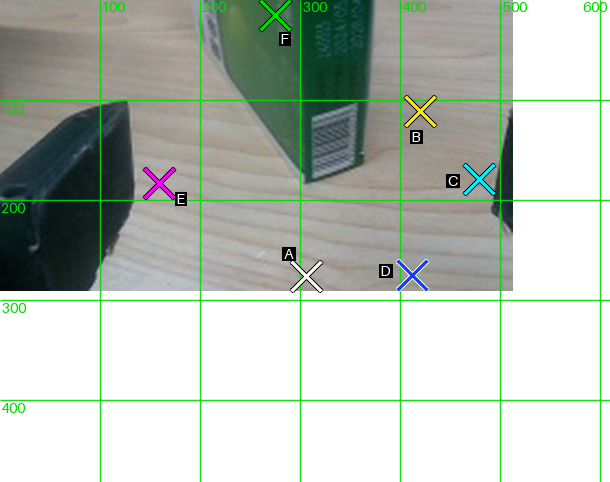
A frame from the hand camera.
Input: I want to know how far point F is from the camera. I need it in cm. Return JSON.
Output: {"value_cm": 15.6}
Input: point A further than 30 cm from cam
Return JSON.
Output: {"value": false}
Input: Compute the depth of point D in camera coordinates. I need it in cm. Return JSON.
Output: {"value_cm": 15.3}
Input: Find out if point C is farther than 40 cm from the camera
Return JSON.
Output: {"value": false}
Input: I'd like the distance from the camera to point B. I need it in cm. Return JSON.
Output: {"value_cm": 21.8}
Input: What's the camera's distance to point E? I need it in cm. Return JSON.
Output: {"value_cm": 19.0}
